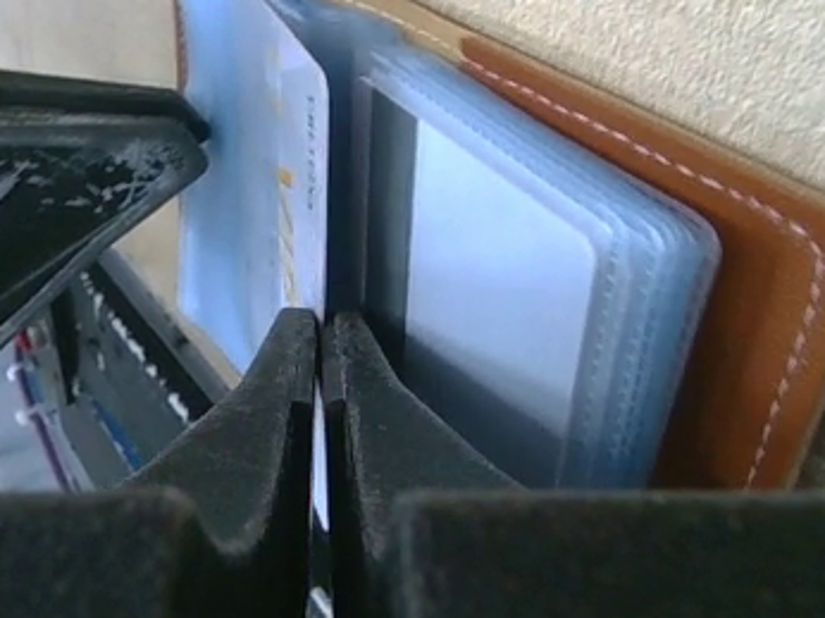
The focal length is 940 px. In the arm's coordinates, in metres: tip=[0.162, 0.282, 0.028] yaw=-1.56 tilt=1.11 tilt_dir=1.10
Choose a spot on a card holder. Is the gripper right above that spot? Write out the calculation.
Card holder: pixel (797, 249)
Spot straight below the gripper: (418, 294)
Error right in the picture ≈ 0.064 m
Error up in the picture ≈ 0.038 m
Picture right, in the arm's axes = (cos(yaw), sin(yaw)) = (cos(-1.56), sin(-1.56)) = (0.011, -1.000)
Picture up, in the arm's axes = (-sin(yaw), cos(yaw)) = (1.000, 0.011)
Move = error right × picture right + error up × picture up = 0.064 × (0.011, -1.000) + 0.038 × (1.000, 0.011) = (0.039, -0.064) m
Target = tip + move = (0.162, 0.282) + (0.039, -0.064) = (0.201, 0.218) m
Length of the move = √(0.039² + (-0.064)²) = 0.075 m
Lined up (within 0.02 m)? 0.075 ≥ 0.02, so no
